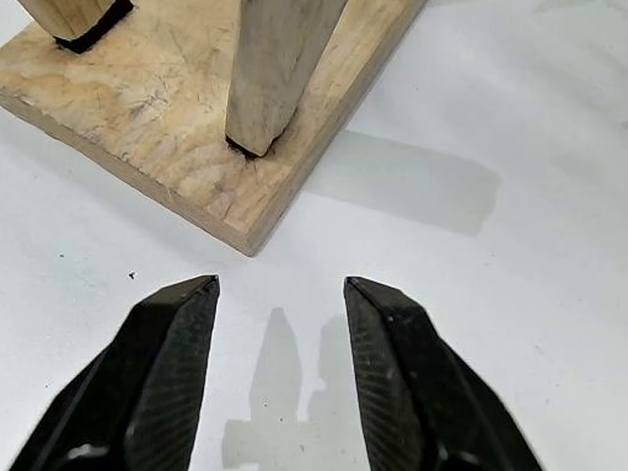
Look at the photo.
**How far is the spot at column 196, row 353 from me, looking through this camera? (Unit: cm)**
It's about 8 centimetres away.

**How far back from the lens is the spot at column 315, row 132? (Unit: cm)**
Roughly 17 centimetres.

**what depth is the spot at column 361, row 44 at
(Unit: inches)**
The camera is 8 inches from the spot at column 361, row 44.

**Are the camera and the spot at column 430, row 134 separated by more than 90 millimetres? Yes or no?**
yes

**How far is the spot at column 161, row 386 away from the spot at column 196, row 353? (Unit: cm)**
Roughly 2 centimetres.

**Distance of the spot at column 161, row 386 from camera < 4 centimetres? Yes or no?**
no

